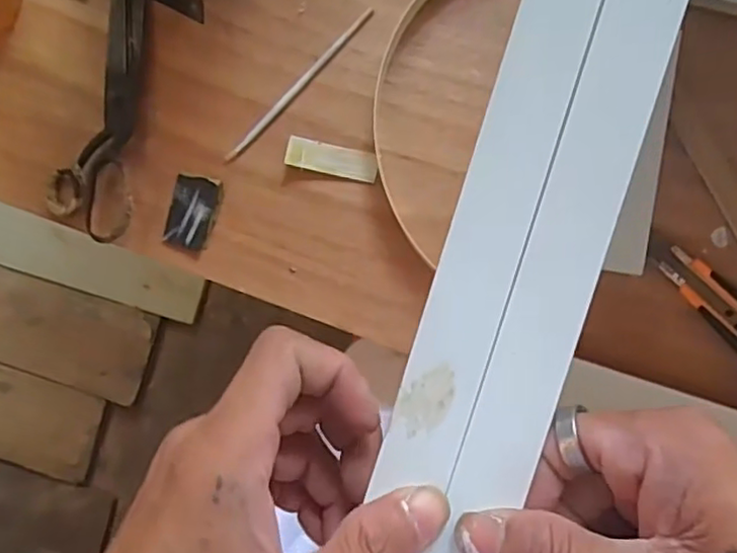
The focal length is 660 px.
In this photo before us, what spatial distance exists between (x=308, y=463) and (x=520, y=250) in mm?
102

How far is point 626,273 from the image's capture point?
467 millimetres

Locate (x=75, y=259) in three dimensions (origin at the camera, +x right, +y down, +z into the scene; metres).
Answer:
(-0.535, -0.031, 1.205)

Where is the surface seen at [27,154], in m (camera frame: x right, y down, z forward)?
(-0.285, -0.102, 0.552)

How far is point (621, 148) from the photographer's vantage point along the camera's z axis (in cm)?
19.3

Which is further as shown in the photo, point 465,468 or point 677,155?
point 677,155

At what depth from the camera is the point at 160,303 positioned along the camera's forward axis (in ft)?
4.063

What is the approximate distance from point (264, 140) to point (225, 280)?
0.380 ft

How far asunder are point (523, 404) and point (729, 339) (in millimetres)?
338

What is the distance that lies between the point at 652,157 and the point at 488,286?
0.318 meters

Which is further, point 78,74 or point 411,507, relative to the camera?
point 78,74

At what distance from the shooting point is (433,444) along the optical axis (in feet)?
0.655

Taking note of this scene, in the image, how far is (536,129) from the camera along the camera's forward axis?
197 mm

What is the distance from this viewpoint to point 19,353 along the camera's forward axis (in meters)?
1.284

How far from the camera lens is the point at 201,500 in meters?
0.170

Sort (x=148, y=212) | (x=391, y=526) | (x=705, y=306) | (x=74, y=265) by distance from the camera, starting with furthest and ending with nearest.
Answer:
(x=74, y=265) > (x=148, y=212) > (x=705, y=306) > (x=391, y=526)

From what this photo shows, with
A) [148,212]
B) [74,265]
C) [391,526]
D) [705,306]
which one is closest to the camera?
[391,526]

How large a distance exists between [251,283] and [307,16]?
21.6cm

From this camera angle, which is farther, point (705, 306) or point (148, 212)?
point (148, 212)

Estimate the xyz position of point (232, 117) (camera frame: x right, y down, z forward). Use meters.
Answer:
(-0.108, -0.126, 0.523)

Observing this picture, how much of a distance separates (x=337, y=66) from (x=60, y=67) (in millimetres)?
235

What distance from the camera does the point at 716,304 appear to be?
0.471m

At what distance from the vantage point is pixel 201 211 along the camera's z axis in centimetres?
52.8
